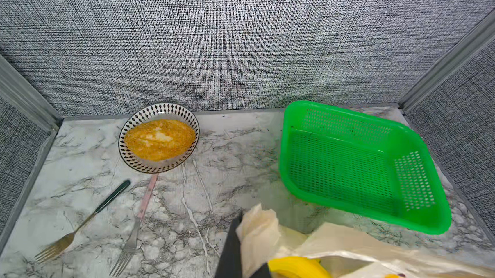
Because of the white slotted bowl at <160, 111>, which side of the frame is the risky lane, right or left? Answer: left
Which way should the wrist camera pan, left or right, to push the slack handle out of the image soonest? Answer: right
